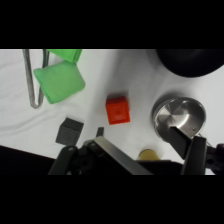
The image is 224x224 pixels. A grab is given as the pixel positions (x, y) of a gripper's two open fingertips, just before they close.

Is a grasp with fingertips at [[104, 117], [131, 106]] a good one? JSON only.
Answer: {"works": true}

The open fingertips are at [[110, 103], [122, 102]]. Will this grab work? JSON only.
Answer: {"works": false, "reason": "too_narrow"}

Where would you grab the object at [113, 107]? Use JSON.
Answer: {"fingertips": [[103, 111], [131, 107]]}

